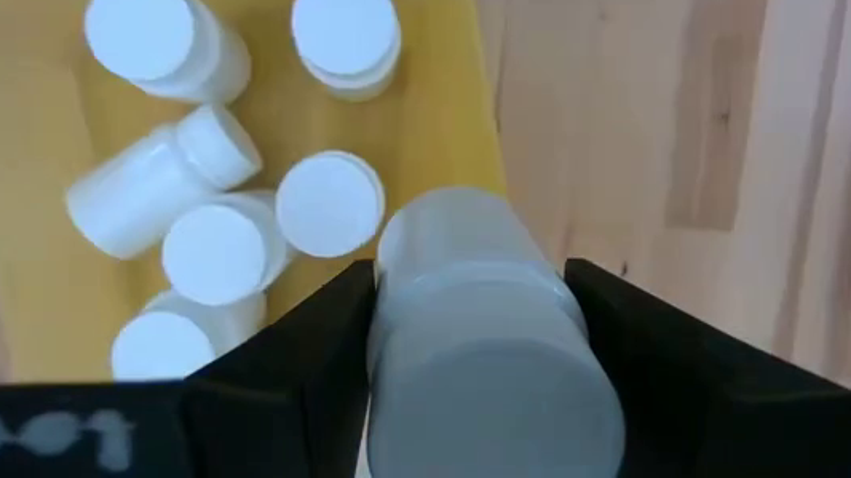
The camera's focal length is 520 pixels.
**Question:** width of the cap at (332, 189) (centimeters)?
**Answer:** Around 3.7cm.

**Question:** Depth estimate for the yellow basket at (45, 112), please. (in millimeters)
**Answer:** Around 239mm.

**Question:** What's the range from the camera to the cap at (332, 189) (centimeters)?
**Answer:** Around 18.1cm.

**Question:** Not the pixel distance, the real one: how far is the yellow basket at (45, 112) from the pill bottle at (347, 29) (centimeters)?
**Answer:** Around 16.5cm.

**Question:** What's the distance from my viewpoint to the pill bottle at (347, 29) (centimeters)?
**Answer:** Around 17.7cm.

